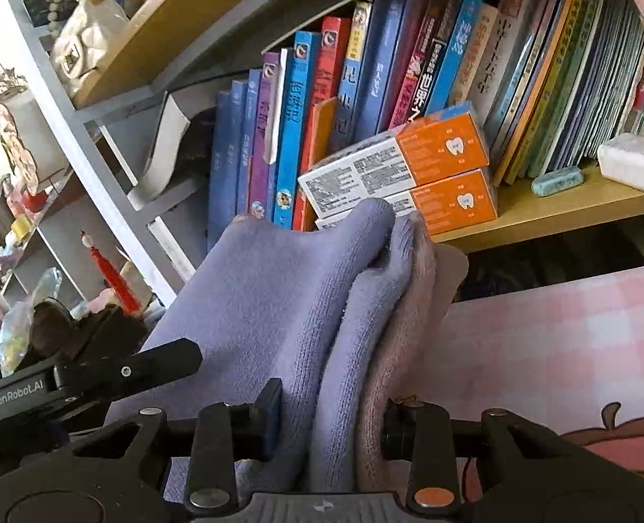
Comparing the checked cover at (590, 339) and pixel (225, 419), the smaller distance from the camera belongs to pixel (225, 419).
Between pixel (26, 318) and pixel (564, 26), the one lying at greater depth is pixel (26, 318).
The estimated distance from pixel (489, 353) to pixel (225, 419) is seventeen centimetres.
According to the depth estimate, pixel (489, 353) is twenty centimetres from the camera.
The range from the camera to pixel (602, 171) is twenty-one centimetres.
